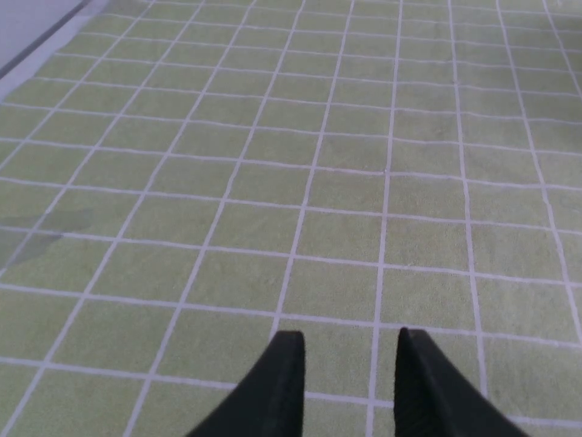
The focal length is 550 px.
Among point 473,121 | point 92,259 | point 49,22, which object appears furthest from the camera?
point 49,22

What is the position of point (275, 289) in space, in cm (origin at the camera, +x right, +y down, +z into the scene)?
(-0.8, 3.5, 26.8)

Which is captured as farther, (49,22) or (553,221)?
(49,22)

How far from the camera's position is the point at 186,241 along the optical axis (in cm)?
29.5

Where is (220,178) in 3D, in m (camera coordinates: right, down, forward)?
(-0.042, -0.024, 0.335)

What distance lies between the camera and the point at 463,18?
51.7 centimetres

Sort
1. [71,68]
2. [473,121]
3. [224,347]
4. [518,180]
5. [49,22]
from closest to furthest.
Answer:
[224,347], [518,180], [473,121], [71,68], [49,22]

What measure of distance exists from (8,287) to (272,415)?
0.23m

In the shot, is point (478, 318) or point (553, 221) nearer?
point (478, 318)

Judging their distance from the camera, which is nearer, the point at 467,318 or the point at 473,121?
the point at 467,318

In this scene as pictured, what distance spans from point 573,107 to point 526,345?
0.23 metres

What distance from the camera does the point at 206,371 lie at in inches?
9.25

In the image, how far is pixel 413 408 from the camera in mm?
94

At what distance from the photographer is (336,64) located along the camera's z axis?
447 mm

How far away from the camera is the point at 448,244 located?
0.948ft

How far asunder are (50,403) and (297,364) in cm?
16.7

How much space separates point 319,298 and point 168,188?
0.398 feet

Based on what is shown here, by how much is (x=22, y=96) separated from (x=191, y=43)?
0.14 m

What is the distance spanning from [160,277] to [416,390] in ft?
0.66

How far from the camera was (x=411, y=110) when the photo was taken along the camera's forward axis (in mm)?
393

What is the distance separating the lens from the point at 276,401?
85 millimetres

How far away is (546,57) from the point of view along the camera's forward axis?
1.487 feet

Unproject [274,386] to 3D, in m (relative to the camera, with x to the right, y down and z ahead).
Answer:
(-0.003, 0.027, 0.089)
